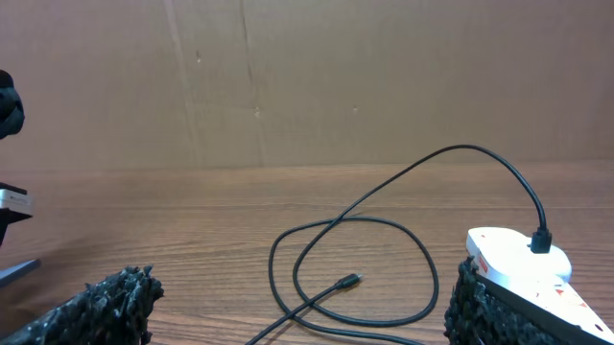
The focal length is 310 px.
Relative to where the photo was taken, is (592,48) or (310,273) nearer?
(310,273)

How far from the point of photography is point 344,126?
60.0 centimetres

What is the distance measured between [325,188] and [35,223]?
1.617 ft

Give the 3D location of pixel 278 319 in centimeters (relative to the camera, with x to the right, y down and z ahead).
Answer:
(-2.4, 14.2, 29.6)

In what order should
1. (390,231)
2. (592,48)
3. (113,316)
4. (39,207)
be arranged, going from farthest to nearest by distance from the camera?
(39,207)
(592,48)
(390,231)
(113,316)

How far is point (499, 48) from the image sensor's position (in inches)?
20.12

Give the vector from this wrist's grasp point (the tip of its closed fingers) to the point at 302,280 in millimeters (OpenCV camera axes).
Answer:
(-1, 88, 253)

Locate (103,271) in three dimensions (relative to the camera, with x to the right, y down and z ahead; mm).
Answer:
(-254, 127, 390)

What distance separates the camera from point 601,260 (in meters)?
0.337

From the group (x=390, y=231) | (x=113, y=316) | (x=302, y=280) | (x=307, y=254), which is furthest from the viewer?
(x=390, y=231)

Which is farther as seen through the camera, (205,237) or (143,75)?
(143,75)

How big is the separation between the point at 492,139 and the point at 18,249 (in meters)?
0.795

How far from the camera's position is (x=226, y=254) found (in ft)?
1.313

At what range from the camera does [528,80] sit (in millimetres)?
524

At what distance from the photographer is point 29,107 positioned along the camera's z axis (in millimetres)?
677

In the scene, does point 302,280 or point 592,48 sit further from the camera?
point 592,48

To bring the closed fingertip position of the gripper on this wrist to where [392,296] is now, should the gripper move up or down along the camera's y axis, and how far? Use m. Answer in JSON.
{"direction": "down", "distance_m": 0.093}

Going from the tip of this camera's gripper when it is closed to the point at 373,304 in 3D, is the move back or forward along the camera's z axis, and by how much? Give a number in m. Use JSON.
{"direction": "forward", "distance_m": 0.215}

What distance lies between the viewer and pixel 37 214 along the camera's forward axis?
1.792 feet

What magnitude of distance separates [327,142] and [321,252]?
0.279 m

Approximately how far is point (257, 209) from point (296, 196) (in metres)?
0.069

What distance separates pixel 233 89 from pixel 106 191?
32.1cm

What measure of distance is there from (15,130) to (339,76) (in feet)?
1.504

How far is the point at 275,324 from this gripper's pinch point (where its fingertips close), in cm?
22.9

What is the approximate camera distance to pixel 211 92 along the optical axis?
2.000 feet

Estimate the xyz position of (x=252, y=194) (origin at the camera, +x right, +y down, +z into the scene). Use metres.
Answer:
(-0.090, 0.040, 0.547)

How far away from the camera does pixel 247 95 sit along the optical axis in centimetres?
60.1
